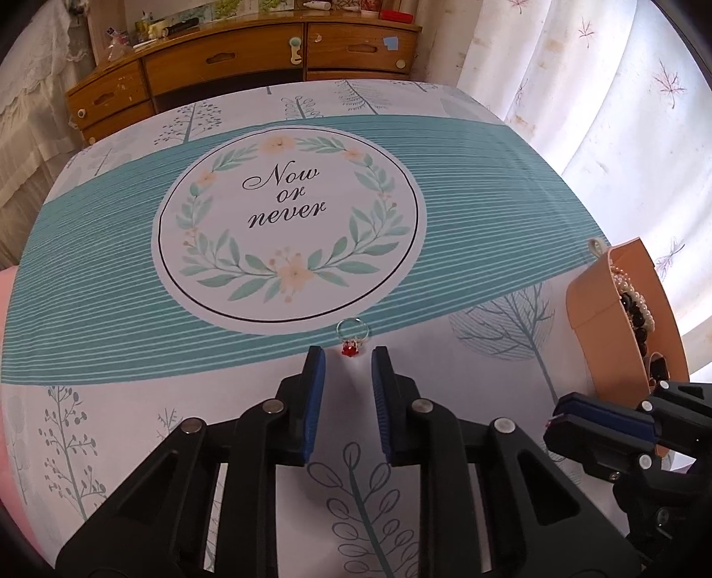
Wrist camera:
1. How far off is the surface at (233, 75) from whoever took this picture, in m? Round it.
0.59 meters
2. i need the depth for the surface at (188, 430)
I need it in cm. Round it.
6 centimeters
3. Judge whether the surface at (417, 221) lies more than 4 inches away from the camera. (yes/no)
yes
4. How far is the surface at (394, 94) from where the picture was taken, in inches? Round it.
12 inches
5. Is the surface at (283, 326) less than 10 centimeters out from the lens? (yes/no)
no
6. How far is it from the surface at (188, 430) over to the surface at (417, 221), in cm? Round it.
18 centimeters
